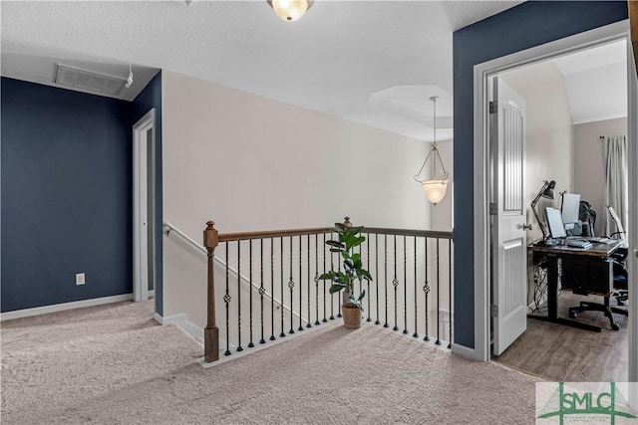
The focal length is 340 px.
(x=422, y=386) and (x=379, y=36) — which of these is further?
(x=379, y=36)

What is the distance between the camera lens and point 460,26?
2.35 meters

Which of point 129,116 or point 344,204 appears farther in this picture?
point 344,204

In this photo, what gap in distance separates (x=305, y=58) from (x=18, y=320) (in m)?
3.66

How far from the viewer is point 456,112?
2439 mm

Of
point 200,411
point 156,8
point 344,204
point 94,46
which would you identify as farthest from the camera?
point 344,204

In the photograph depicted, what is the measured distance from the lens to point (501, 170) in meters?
2.53

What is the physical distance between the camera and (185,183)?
3211 mm

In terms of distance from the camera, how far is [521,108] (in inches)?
114

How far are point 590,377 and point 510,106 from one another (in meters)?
2.03

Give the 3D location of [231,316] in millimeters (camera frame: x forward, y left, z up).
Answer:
(3562, 927, -1102)

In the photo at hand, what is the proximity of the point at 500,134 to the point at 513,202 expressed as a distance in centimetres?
58

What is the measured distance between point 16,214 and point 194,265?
181cm

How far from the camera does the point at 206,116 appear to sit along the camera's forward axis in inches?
133

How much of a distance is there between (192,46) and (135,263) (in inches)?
99.9

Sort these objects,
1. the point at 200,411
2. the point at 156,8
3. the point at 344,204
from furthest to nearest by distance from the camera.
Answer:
the point at 344,204 > the point at 156,8 > the point at 200,411

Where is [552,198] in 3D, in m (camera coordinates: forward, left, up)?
(3.93, -2.74, 0.16)

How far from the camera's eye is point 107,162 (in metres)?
3.77

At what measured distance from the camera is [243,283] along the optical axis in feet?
12.2

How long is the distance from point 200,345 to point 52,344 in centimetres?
119

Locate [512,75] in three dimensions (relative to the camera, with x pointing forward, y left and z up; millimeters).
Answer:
(3270, -1891, 1342)

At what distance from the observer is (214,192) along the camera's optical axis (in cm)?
343

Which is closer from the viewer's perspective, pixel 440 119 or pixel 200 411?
pixel 200 411
